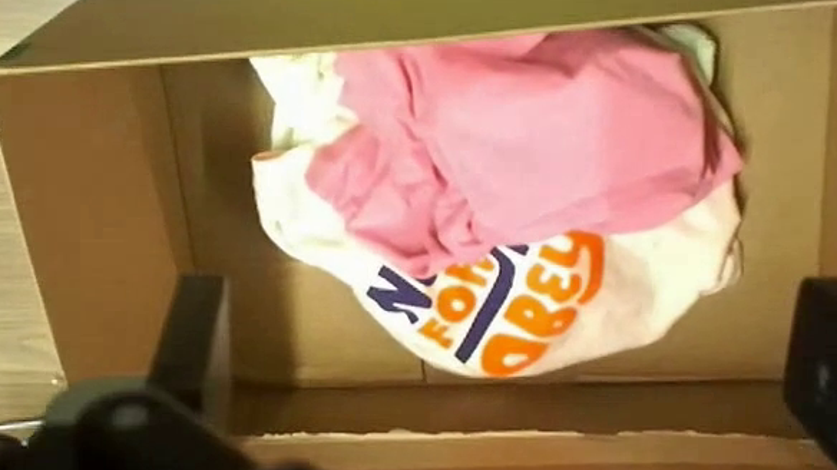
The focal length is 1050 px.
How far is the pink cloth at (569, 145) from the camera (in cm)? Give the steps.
True span ~ 26.6 cm
Edges: (307, 173), (722, 130)
Span in pixels = sqrt((722 - 307)**2 + (173 - 130)**2) = 417 px
Distance from the camera = focal length * true span / span in pixels = 1050 * 26.6 / 417 = 67.0 cm
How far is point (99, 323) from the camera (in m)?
0.60
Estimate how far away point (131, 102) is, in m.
0.68
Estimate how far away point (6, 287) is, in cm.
86.0
